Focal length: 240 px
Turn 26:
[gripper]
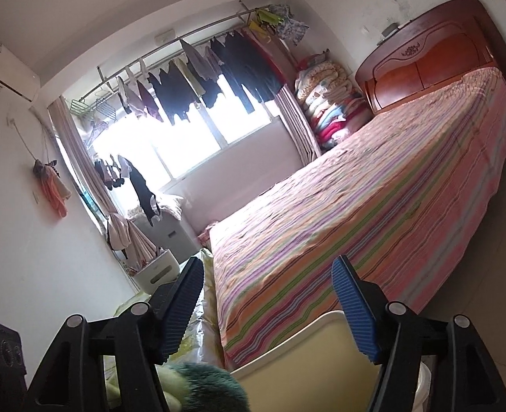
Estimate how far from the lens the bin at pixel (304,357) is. 9.4 in
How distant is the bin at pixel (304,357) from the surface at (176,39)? 108.4 in
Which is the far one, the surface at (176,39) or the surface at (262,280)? the surface at (176,39)
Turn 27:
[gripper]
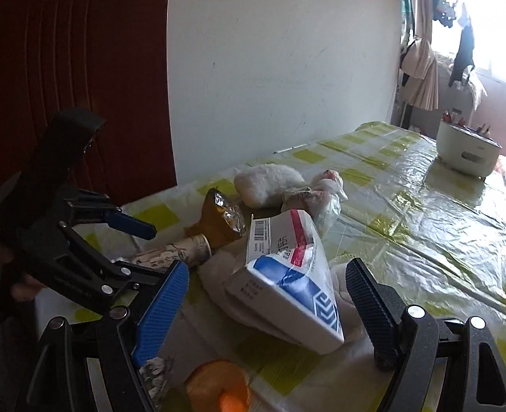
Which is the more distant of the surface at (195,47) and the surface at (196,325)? the surface at (195,47)
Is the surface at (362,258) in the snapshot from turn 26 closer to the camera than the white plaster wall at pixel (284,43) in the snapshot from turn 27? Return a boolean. true
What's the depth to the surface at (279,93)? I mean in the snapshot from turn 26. 109.9 in
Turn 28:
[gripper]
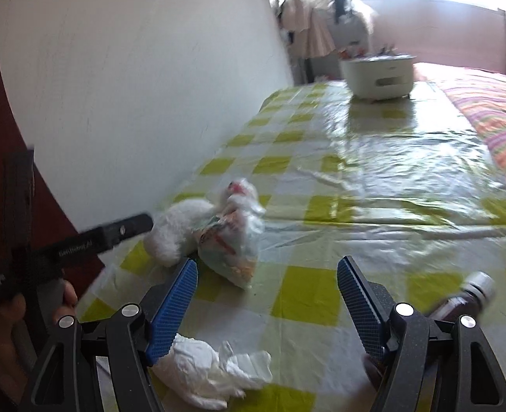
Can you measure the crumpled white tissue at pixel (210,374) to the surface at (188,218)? 6.6 in
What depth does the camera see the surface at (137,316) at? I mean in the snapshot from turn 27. 2.9 in
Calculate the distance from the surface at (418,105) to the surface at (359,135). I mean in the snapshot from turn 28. 9.9 in
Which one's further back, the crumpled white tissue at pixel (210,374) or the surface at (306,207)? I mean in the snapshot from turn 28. the surface at (306,207)
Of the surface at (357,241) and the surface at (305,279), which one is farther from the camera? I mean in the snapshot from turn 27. the surface at (357,241)
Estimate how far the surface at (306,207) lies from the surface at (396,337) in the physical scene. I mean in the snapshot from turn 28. 9.1 in
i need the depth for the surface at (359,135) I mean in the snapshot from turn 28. 15.7 in
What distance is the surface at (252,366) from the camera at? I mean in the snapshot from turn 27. 6.1 in
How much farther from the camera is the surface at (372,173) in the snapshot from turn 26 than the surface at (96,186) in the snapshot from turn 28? 7.6 in
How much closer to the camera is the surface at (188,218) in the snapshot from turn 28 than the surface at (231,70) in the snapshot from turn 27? 11.0 in
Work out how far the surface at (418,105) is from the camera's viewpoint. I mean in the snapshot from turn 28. 17.9 in
